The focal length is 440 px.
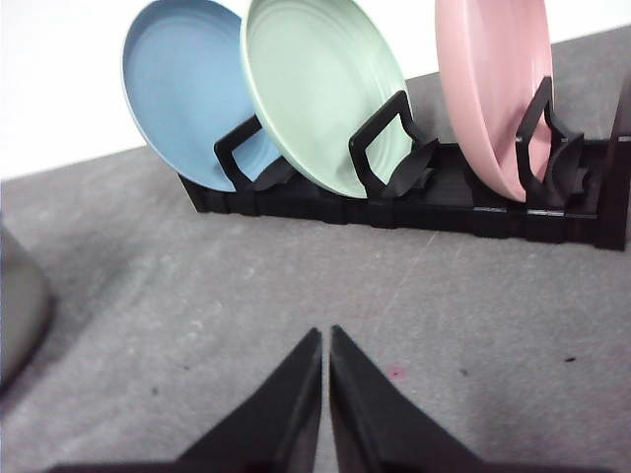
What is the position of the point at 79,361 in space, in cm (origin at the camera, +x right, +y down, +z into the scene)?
(-18.7, 9.6, 34.2)

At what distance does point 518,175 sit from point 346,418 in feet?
0.835

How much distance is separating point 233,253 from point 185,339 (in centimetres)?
10.2

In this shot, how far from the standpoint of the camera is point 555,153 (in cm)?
33.9

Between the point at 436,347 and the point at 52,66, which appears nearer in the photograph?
the point at 436,347

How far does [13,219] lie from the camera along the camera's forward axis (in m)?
0.661

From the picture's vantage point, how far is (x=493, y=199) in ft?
1.049

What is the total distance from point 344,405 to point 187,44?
1.523ft

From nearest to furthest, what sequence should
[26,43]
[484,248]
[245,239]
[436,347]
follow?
[436,347]
[484,248]
[245,239]
[26,43]

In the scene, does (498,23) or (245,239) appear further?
(245,239)

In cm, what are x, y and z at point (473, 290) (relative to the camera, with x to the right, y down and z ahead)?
(9.6, 3.5, 28.7)

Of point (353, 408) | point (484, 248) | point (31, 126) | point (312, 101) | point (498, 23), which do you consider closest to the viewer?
point (353, 408)

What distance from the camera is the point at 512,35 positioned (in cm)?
35.6

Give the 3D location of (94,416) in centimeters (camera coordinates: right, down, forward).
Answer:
(-14.8, 11.6, 28.8)

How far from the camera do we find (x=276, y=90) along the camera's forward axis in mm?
352

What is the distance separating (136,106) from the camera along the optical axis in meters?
0.403

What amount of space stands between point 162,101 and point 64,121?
0.463 meters

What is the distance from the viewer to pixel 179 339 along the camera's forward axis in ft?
1.076

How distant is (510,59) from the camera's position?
0.359 m

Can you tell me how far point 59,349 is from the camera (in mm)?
362

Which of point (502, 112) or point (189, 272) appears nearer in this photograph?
point (502, 112)

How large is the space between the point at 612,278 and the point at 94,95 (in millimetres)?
781
